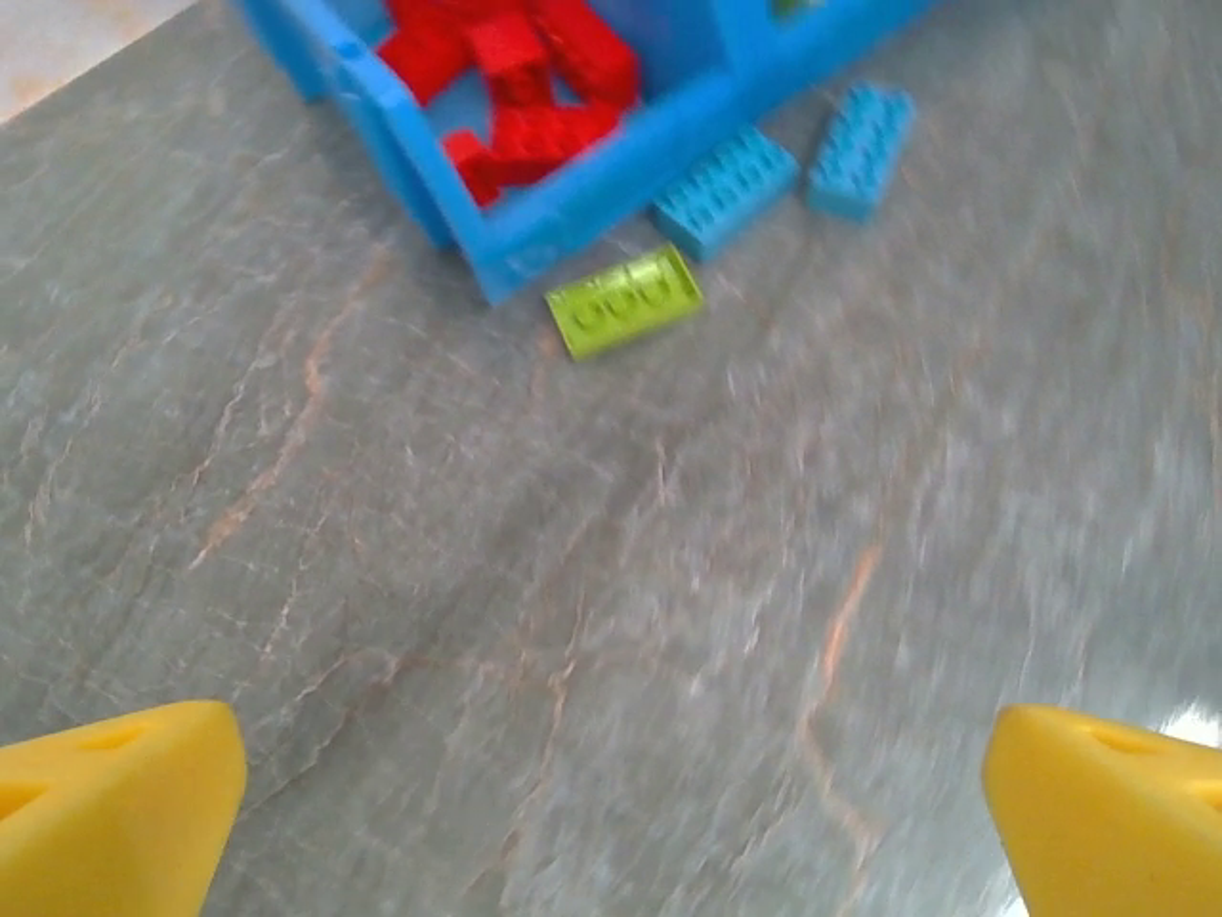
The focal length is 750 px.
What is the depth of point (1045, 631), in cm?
28.1
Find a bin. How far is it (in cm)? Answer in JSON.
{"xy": [722, 62], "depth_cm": 32.2}
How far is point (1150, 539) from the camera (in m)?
0.291
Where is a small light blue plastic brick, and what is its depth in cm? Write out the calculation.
Pixel: (745, 176)
Edges: (671, 239), (776, 145)
Size in pixels = sqrt((776 - 671)**2 + (239 - 145)**2) = 141 px
True size ~ 6.6 cm
Distance from the camera = focal length * true size / size in pixels = 750 * 6.6 / 141 = 35.1 cm
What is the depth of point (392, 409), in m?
0.342
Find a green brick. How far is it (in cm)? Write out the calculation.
Pixel: (621, 304)
Edges: (560, 328), (690, 274)
Size in pixels = sqrt((690 - 560)**2 + (328 - 274)**2) = 141 px
True size ~ 6.4 cm
Distance from the camera = focal length * true size / size in pixels = 750 * 6.4 / 141 = 34.0 cm
